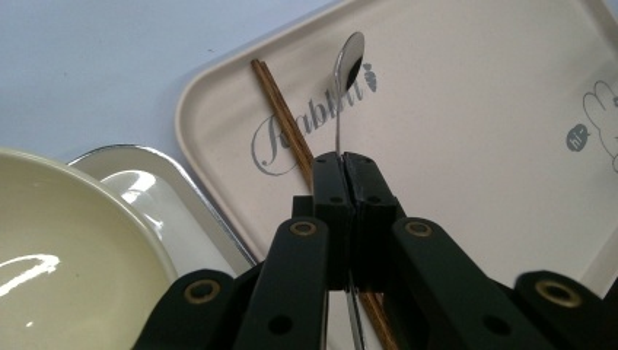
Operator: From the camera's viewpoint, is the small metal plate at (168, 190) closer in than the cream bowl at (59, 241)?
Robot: No
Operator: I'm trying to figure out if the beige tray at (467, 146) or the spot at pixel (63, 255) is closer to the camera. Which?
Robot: The spot at pixel (63, 255)
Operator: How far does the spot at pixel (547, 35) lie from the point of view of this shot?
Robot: 27.4 centimetres
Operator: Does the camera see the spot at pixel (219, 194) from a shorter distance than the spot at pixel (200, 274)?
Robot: No
